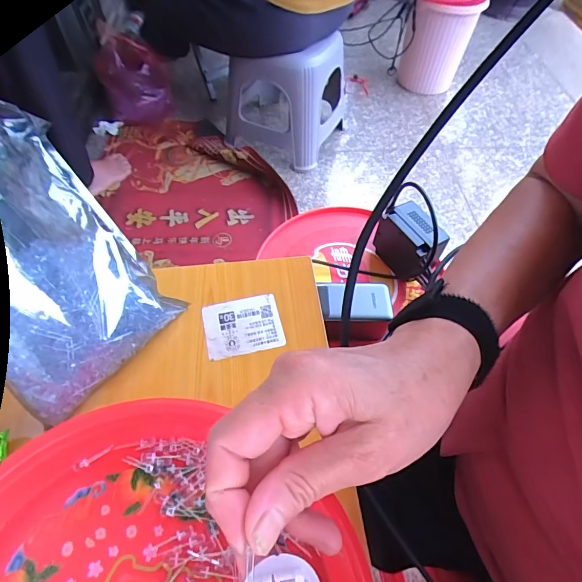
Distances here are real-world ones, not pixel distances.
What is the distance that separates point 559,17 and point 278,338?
7.512 ft

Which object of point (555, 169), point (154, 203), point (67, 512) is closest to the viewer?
point (67, 512)

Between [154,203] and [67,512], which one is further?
[154,203]

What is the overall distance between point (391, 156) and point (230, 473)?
1222 millimetres

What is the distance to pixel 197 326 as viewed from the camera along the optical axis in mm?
308

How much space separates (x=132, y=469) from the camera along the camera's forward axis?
24.7 cm

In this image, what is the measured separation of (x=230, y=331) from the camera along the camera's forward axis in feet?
1.005

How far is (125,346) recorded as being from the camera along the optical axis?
0.272 metres

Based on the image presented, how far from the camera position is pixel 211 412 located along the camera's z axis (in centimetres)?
24.5

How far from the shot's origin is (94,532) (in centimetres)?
22.8

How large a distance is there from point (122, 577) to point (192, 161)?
3.732ft

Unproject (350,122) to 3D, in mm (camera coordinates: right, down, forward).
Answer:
(203, -577, 1343)

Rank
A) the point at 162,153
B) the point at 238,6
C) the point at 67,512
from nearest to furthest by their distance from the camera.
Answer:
1. the point at 67,512
2. the point at 238,6
3. the point at 162,153

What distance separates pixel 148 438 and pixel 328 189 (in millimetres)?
987

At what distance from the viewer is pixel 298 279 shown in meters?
0.334

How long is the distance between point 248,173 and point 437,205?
1.833 ft

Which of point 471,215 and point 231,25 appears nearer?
point 231,25

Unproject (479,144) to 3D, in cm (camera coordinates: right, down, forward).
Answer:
(62.9, -49.0, 130.8)

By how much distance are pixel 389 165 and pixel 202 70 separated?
70.3cm

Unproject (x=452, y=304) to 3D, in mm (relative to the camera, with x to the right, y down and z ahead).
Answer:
(89, 7, 215)

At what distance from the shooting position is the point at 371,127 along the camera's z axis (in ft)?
4.403

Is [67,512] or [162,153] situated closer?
[67,512]

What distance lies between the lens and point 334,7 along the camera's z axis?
0.932 m
